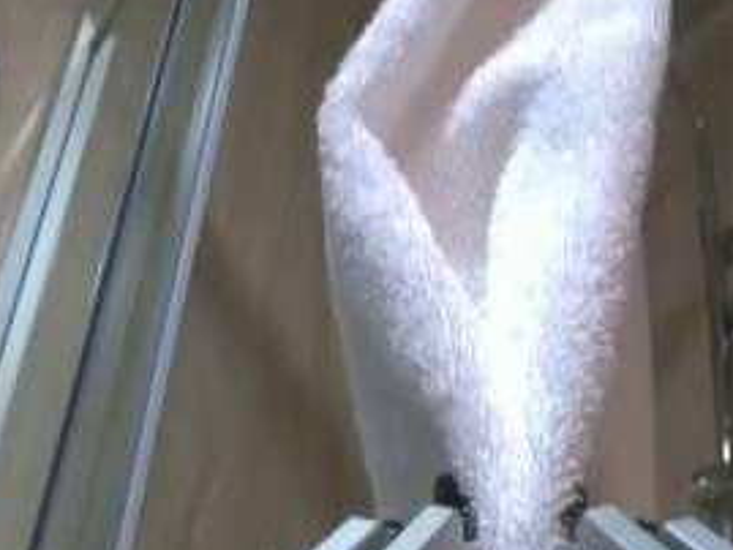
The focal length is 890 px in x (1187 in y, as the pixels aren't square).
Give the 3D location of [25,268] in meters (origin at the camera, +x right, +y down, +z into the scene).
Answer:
(-0.375, -0.008, 1.037)

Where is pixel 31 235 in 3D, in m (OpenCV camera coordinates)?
(-0.376, -0.036, 1.053)

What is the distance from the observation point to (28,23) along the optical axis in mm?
1161

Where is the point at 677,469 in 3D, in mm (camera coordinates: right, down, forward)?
(450, 209, 1251)

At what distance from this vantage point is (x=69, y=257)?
41.34 inches

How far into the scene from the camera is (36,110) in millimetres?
1135

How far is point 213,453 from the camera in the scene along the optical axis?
1.16m

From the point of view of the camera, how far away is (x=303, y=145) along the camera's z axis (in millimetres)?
1367

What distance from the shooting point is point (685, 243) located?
1.38m

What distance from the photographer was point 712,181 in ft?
4.50

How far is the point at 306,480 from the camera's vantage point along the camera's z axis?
1.22 m

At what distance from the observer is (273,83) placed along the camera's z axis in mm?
1375

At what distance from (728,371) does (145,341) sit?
87.0cm
